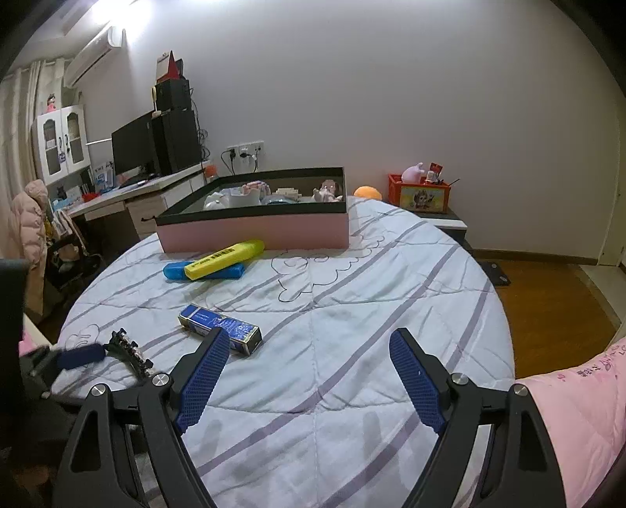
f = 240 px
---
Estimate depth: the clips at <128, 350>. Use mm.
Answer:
156
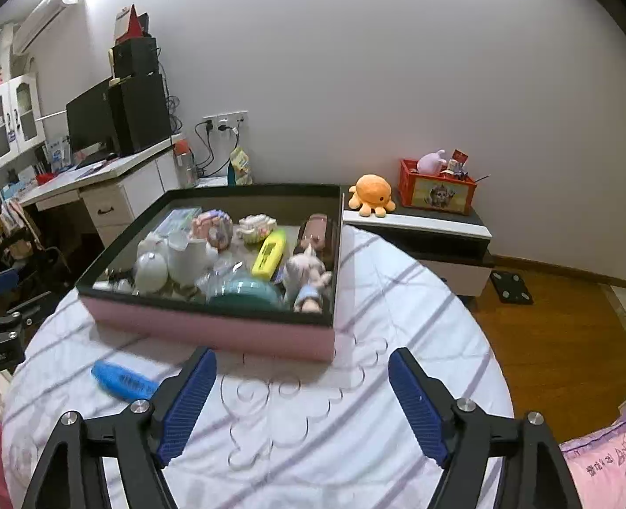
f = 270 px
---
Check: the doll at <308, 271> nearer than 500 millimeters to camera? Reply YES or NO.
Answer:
YES.
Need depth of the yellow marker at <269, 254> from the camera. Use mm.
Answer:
287
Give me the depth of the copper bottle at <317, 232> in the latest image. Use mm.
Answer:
290
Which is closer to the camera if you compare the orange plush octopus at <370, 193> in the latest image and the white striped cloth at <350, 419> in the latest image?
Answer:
white striped cloth
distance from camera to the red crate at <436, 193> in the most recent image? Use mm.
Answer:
1068
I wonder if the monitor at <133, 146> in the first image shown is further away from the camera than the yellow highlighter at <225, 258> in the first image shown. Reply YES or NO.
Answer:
YES.
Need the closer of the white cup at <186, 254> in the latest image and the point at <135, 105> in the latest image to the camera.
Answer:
white cup at <186, 254> in the latest image
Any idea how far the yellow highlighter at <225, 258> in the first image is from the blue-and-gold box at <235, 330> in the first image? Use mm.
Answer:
102
